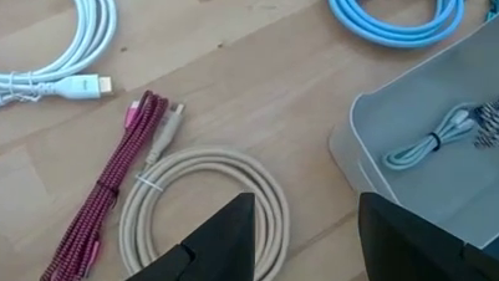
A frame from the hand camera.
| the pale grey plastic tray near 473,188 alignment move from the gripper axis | 18 cm right and 12 cm down |
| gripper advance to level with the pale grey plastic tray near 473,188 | 24 cm |
